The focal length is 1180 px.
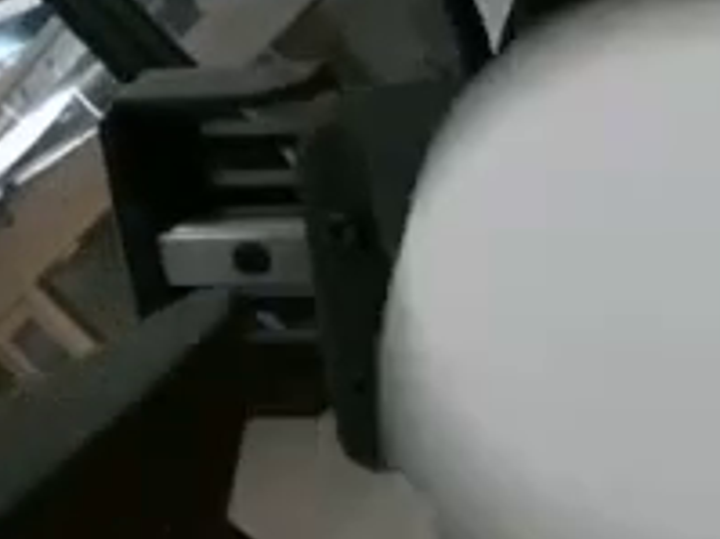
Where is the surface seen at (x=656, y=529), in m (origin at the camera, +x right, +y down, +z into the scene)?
(0.017, 0.014, 0.065)

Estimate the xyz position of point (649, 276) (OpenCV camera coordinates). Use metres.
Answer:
(0.018, 0.000, 0.071)

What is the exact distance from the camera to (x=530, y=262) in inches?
2.88

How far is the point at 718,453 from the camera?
0.215 feet

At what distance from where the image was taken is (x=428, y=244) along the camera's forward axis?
0.08 metres

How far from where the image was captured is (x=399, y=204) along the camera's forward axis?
5.83 inches

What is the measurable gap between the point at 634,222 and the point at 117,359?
1.63 inches

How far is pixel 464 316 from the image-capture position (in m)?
0.07

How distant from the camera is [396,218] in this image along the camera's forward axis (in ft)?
0.49

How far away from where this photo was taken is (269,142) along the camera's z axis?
0.607 feet

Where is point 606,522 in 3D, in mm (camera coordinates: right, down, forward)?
(14, 14, 66)

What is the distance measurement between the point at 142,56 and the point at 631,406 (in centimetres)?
67.4

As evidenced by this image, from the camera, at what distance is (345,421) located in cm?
17.7

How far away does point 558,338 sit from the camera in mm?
70
